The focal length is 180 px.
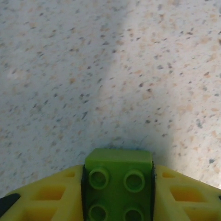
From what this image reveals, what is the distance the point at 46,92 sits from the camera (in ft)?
0.373

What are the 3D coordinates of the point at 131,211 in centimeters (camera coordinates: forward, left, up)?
(8.0, -0.9, -4.6)

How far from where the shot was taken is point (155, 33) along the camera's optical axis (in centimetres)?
10.0

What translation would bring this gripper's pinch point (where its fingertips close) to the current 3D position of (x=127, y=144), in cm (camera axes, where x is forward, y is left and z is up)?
(1.1, -0.6, 1.5)

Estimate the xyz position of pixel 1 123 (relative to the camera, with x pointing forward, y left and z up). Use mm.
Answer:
(121, 72, -8)

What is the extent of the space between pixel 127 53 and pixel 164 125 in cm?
4.6

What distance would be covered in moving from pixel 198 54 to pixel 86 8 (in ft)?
0.232

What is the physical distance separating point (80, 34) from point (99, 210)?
9.7cm

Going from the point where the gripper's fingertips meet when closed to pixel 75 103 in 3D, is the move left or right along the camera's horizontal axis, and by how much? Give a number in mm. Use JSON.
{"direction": "left", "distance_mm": 25}

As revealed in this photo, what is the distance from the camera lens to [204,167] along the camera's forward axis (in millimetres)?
95

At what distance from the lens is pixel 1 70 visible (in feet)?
0.395

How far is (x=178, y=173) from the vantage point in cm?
7.7

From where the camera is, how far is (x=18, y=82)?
0.387 ft

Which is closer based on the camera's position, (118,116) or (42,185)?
(42,185)

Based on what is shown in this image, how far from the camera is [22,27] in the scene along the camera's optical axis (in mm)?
117

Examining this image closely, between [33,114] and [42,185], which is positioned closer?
[42,185]

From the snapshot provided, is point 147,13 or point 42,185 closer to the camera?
point 42,185

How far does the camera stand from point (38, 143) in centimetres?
11.5

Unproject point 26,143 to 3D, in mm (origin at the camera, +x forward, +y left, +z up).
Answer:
(117, 54, -22)

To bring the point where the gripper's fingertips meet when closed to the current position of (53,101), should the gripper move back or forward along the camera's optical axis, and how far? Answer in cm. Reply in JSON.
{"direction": "forward", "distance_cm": 2.0}

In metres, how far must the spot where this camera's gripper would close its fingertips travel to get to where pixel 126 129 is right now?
0.026

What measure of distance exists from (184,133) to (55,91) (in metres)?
0.080

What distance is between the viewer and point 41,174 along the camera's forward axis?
0.115 meters

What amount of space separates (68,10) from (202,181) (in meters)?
0.126

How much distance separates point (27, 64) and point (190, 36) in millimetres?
100
